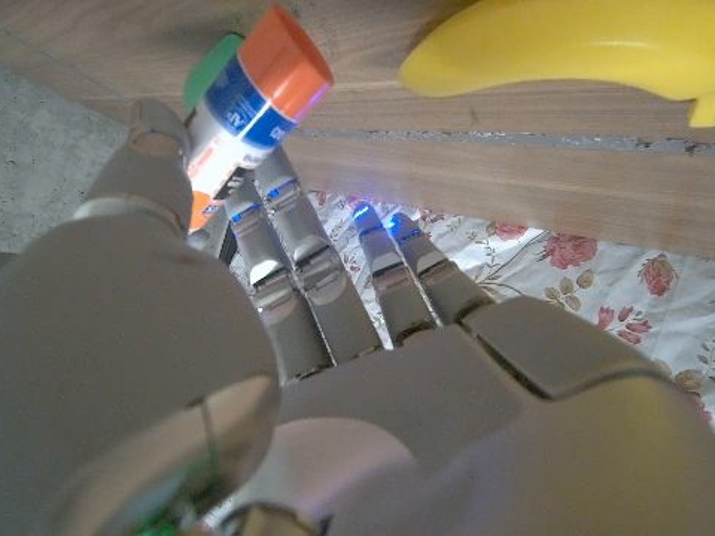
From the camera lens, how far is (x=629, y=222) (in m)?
0.369

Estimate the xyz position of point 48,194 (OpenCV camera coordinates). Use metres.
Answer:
(-0.597, -0.130, 0.640)

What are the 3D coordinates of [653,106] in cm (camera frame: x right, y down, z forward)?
(17.3, -8.6, 19.9)

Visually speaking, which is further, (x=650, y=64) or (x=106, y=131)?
(x=106, y=131)

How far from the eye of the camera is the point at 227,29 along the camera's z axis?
25.7 cm

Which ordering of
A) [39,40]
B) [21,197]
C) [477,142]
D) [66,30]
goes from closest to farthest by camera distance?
[477,142]
[66,30]
[39,40]
[21,197]

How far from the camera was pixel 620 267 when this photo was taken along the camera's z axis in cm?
43.8

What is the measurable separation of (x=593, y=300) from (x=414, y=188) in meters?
0.276

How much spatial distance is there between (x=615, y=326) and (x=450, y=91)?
39.1cm

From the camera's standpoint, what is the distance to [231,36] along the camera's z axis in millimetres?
258

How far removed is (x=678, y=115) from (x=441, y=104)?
0.470ft

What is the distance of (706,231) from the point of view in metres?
0.331

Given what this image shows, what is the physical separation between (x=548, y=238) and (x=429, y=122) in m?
0.302

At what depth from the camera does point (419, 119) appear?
30.0cm

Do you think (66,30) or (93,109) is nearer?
(66,30)

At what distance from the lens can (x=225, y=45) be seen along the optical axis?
256mm

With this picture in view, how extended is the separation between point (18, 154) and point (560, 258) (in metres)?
0.924

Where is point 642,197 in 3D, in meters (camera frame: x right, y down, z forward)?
(0.259, -0.059, 0.306)

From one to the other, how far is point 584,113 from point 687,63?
0.094 meters

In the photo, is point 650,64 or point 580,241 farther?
point 580,241

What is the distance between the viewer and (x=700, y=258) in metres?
0.402

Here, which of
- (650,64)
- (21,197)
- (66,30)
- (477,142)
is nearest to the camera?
(650,64)

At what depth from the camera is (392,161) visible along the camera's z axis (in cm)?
41.9
